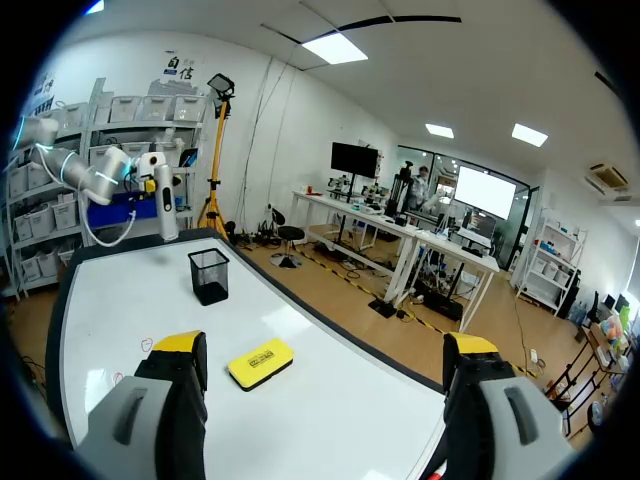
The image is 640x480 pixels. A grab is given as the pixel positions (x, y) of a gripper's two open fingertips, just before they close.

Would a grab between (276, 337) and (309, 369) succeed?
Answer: No

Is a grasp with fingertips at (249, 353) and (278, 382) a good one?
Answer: Yes

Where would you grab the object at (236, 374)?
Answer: [[240, 354], [271, 392]]

